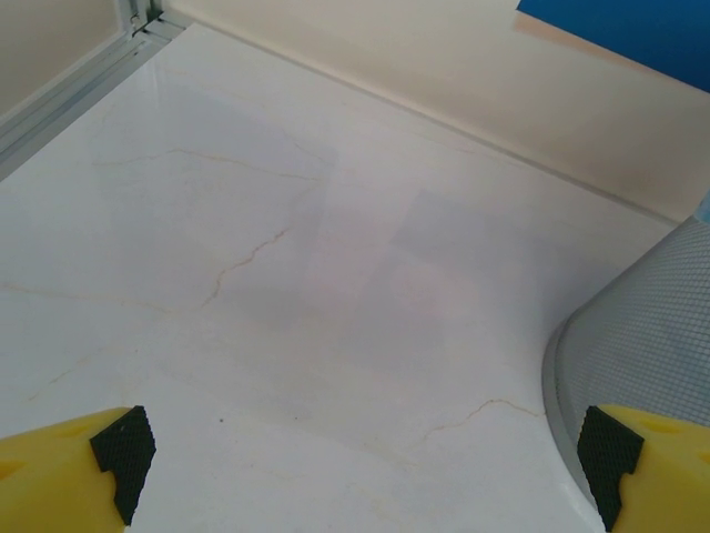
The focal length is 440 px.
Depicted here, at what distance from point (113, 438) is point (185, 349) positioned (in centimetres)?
22.3

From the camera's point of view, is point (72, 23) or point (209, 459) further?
point (72, 23)

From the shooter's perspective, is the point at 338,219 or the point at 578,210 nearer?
the point at 338,219

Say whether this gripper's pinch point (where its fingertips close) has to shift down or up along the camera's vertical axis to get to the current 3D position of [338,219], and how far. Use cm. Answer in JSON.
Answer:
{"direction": "up", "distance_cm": 7.6}

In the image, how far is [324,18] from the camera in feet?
1.541

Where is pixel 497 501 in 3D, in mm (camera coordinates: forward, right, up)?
(288, 95, -157)

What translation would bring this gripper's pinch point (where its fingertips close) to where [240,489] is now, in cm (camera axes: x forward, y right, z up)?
(16.3, -7.0, -9.7)

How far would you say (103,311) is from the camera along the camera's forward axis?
293 mm

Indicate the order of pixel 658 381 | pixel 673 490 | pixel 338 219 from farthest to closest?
1. pixel 338 219
2. pixel 658 381
3. pixel 673 490

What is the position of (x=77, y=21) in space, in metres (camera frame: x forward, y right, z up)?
(0.445, -0.287, 0.252)

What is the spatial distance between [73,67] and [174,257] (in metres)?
0.281

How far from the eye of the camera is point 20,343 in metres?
0.269

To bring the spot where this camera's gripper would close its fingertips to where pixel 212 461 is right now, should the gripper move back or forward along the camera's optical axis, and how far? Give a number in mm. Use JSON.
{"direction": "forward", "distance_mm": 167}

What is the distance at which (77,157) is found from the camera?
1.160 feet

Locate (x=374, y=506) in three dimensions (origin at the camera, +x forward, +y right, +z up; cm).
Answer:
(26.8, 1.2, -14.9)

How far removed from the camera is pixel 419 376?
0.324 metres

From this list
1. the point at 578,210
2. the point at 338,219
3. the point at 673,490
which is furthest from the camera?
the point at 578,210

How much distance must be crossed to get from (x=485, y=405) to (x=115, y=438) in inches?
11.40

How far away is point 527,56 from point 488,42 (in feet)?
0.137

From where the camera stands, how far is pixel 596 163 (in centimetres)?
50.5

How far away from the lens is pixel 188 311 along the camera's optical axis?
0.307 metres

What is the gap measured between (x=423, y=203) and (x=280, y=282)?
0.168m

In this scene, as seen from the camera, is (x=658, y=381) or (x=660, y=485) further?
(x=658, y=381)

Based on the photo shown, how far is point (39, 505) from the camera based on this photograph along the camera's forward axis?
64 mm

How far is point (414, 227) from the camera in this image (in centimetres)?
40.4

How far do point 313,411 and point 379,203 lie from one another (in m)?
0.202

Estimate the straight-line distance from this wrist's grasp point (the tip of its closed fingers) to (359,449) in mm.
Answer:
210
